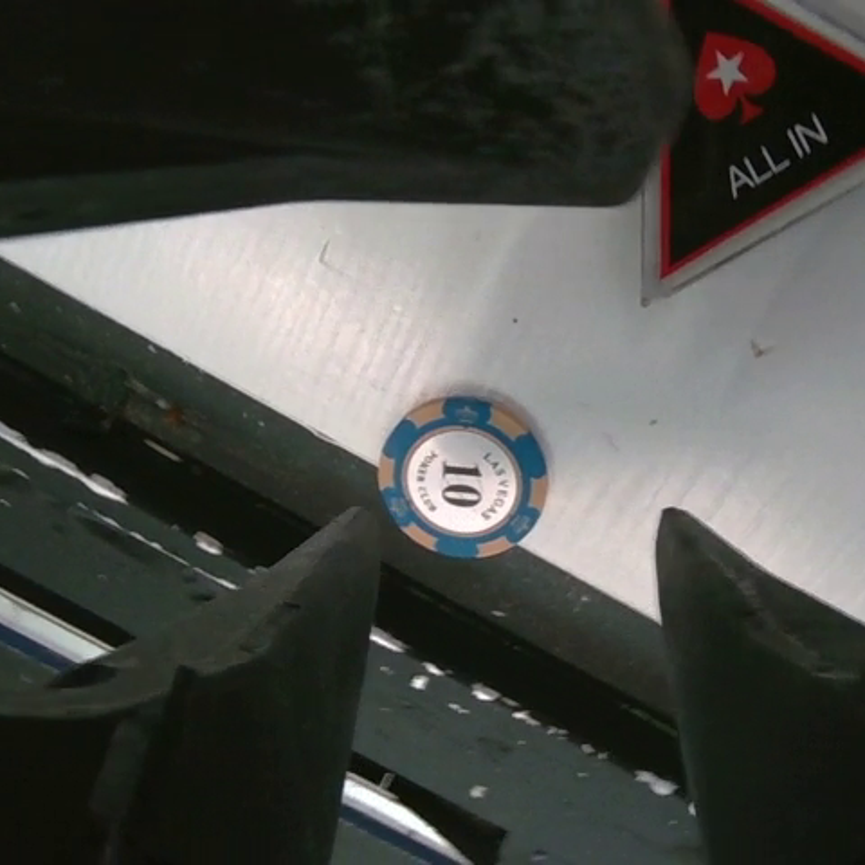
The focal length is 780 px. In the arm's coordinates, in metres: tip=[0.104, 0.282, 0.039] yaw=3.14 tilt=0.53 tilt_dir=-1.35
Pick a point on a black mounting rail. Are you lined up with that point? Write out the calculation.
Black mounting rail: at (65, 509)
Going straight down, the gripper lands at: (535, 455)
Offset right in the image ≈ -0.123 m
Offset up in the image ≈ -0.021 m
Image right, in the arm's axes = (cos(yaw), sin(yaw)) = (cos(3.14), sin(3.14)) = (-1.000, 0.002)
Image up, in the arm's axes = (-sin(yaw), cos(yaw)) = (-0.002, -1.000)
Move = offset right * image right + offset up * image up = -0.123 * (-1.000, 0.002) + (-0.021) * (-0.002, -1.000) = (0.123, 0.021) m
Target = tip + move = (0.104, 0.282) + (0.123, 0.021) = (0.227, 0.303) m
Length of the move = sqrt(0.123^2 + 0.021^2) = 0.125 m
Lined up (within 0.02 m)? 0.125 >= 0.02, so no
